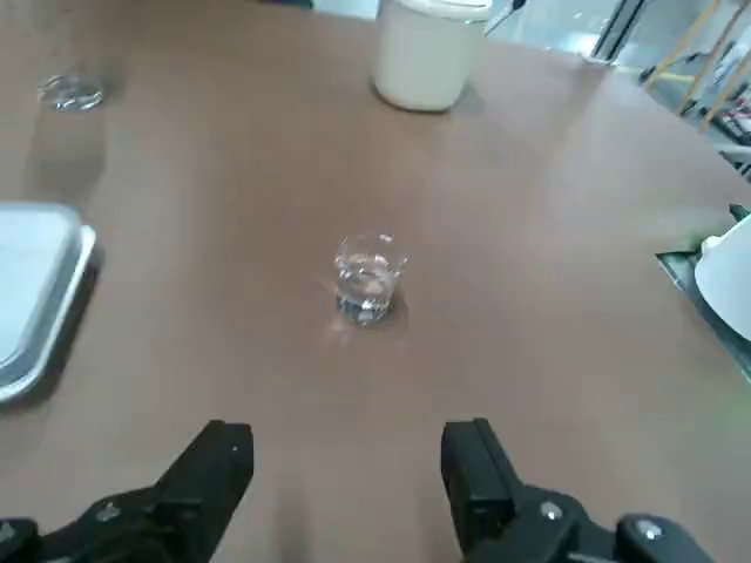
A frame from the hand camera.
- To grasp the measuring cup at (369, 277), what opening width is needed in centimeters?
- 6 cm
